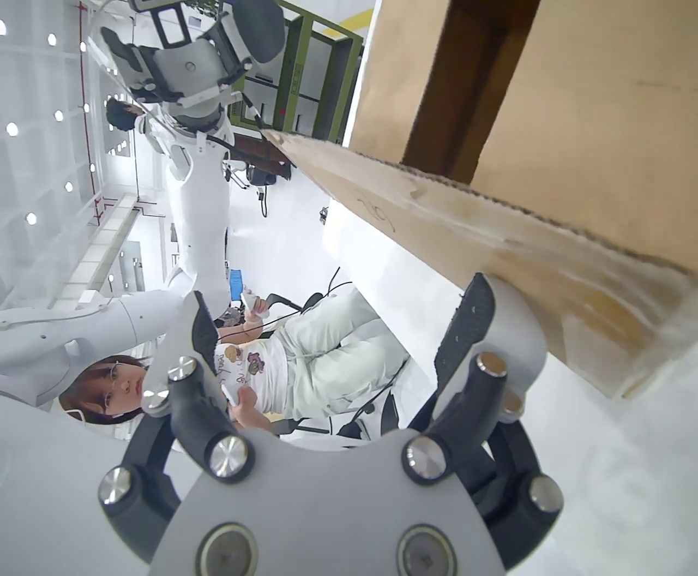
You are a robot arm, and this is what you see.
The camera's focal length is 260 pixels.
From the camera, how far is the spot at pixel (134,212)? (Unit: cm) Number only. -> 565.3
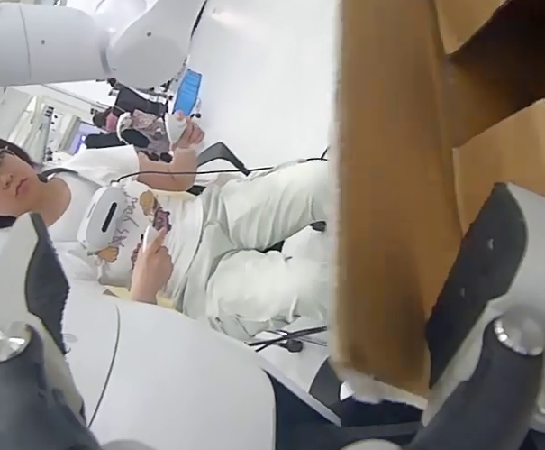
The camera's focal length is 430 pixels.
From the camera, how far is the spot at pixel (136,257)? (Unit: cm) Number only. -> 106.9
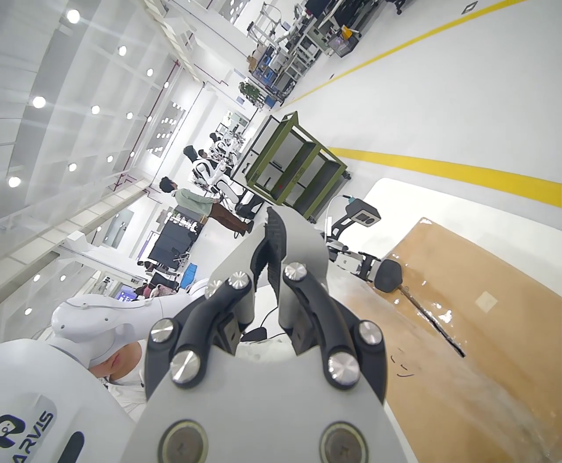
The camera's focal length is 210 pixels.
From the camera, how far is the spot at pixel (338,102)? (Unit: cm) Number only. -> 279.2
